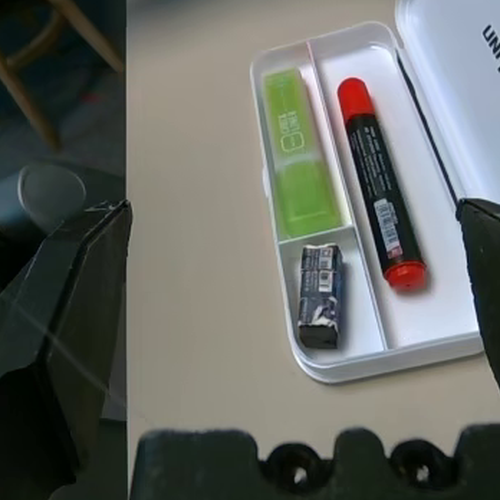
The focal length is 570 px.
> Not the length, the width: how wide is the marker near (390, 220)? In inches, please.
0.6 inches wide.
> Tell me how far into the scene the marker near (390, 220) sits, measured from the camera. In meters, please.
That's 0.248 meters.
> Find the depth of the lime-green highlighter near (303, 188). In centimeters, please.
The camera is 27.6 centimeters from the lime-green highlighter near (303, 188).
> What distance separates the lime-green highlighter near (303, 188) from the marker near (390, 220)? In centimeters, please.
4.7 centimeters
